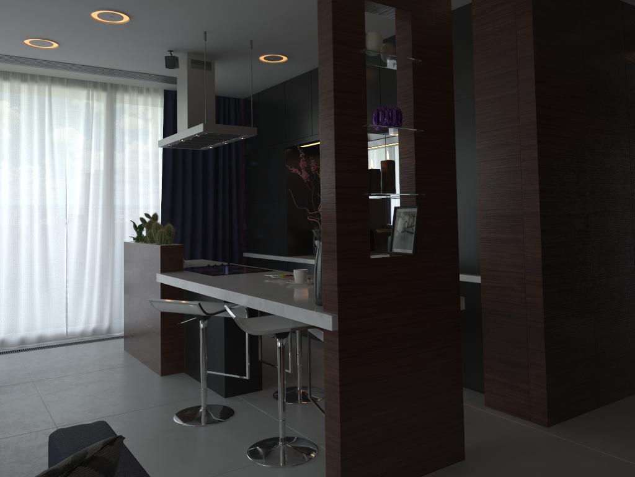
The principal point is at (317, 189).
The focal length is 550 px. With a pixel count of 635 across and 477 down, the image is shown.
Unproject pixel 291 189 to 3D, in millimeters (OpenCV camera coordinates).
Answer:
(-263, 2, 5599)

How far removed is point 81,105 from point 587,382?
4984mm

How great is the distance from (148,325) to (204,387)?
127 centimetres

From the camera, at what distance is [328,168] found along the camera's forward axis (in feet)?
7.51

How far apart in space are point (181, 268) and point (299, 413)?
151 centimetres

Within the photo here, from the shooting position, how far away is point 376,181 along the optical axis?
240 cm

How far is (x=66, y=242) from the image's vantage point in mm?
5349

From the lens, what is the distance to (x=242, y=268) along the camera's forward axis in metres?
4.34

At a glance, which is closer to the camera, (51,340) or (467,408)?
(467,408)

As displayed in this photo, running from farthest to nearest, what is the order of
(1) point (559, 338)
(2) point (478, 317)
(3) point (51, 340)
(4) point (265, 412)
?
(3) point (51, 340) → (2) point (478, 317) → (4) point (265, 412) → (1) point (559, 338)

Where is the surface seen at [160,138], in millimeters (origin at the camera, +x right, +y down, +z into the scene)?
(-1706, -550, 5943)

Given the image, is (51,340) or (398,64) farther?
(51,340)

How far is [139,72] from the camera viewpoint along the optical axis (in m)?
5.19

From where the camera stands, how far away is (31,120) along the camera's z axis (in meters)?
5.23

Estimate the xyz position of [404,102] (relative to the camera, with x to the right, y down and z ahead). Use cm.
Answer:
(41, -41, 257)

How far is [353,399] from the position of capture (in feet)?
7.36

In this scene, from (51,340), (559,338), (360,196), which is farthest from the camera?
(51,340)

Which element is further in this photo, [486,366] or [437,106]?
[486,366]

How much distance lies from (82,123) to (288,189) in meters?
2.17

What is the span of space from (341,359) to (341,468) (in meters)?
0.43

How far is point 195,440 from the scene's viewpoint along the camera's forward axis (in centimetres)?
288

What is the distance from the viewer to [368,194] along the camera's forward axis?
2.32m

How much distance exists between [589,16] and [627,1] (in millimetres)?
490
